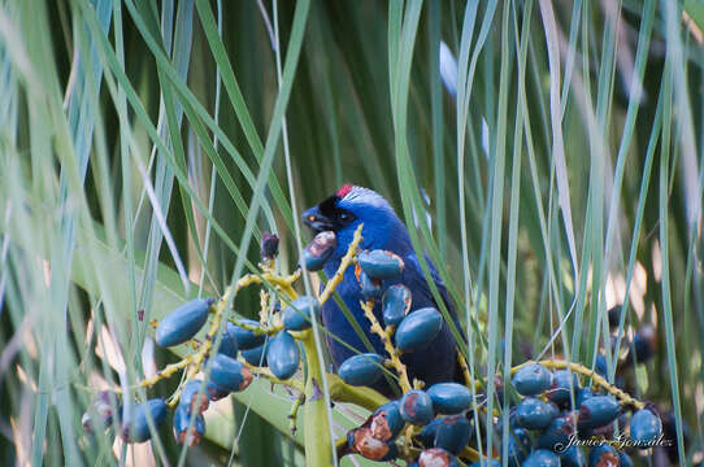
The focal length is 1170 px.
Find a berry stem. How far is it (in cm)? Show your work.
Position in the image: (591, 375)
Endpoints: (515, 366), (644, 404)
Apparent span = √((644 - 515)² + (404 - 366)²) = 134 px
Actual span ≈ 5.8 cm
Distance = focal length · actual span / apparent span = 1170 · 5.8 / 134 = 50.6 cm
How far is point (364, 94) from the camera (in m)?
0.70
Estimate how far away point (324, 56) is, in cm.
68.0
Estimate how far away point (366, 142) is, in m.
0.70
